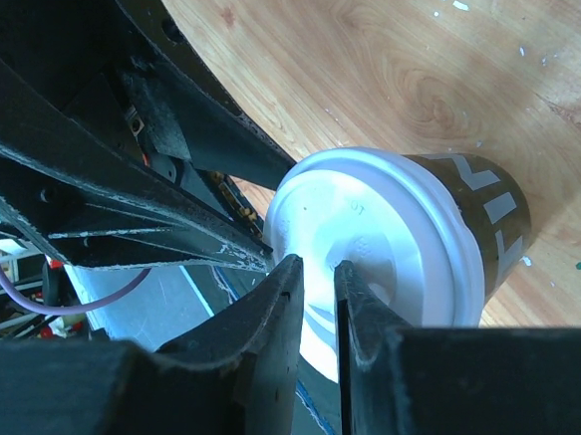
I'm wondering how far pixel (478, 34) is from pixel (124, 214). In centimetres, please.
17.2
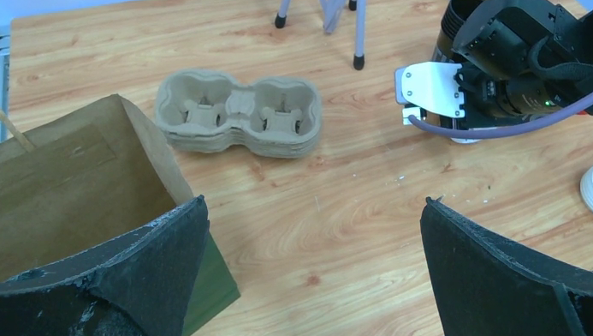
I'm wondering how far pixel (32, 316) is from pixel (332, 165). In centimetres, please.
49.4
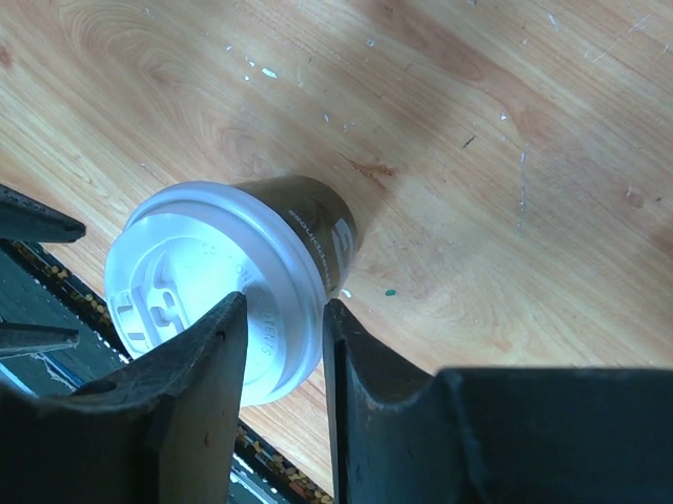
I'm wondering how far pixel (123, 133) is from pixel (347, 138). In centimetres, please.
14.6
